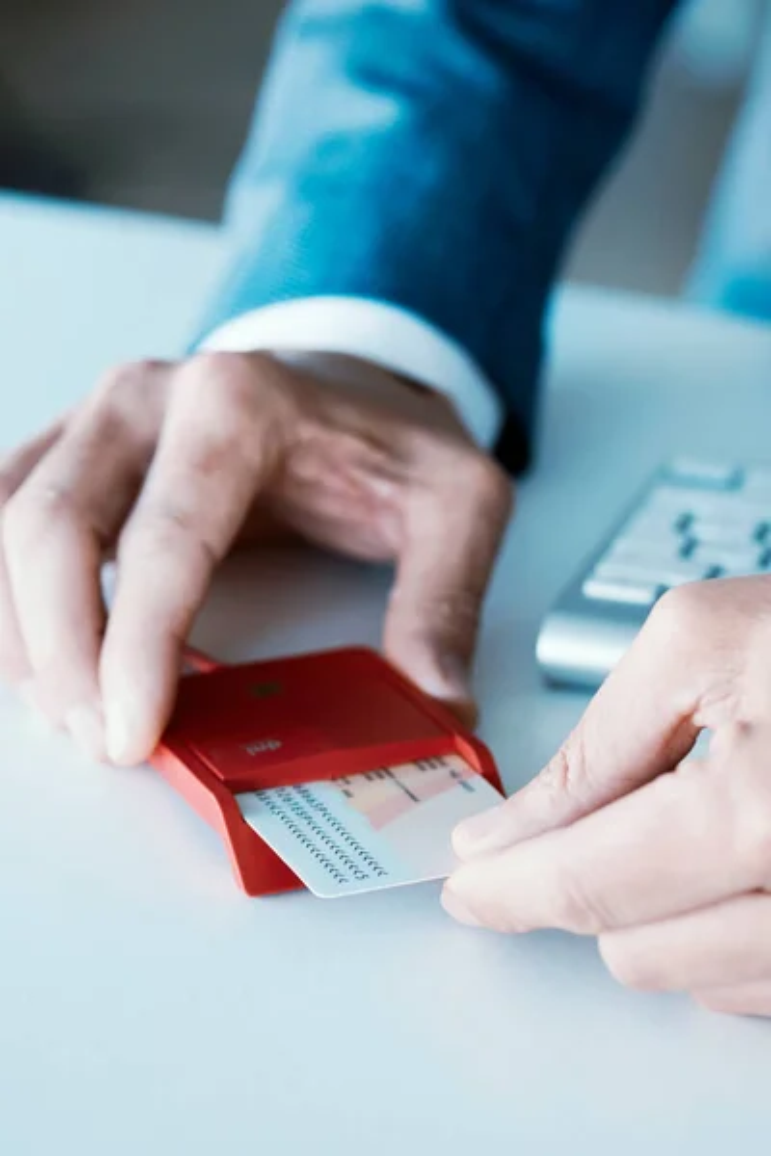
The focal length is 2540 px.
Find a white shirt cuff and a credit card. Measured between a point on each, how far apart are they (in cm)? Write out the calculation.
White shirt cuff: at (374, 347), depth ≈ 73.5 cm
Credit card: at (371, 825), depth ≈ 52.5 cm
Difference in the image plane ≈ 11.8 cm
Depth difference = 73.5 - 52.5 = 21.0 cm
Distance = √(difference in the image plane² + depth difference²) = √(11.8² + 21.0²) = 24.1 cm
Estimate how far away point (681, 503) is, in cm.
66.4
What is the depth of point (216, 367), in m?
0.651
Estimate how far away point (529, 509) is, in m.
0.720
